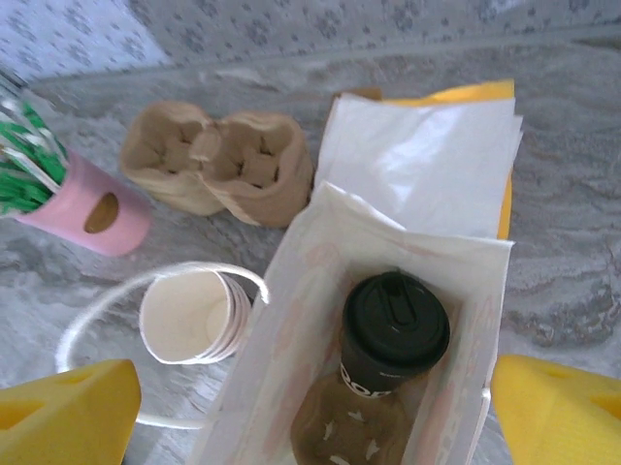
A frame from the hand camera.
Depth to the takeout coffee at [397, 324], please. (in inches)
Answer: about 11.7 inches
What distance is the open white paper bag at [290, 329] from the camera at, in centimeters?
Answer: about 28.0 centimeters
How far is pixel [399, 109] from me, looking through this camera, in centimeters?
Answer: about 48.8 centimeters
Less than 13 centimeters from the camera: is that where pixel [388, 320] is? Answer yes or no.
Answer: no
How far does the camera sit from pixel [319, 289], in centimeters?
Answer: about 30.6 centimeters
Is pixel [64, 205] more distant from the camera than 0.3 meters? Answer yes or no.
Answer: yes
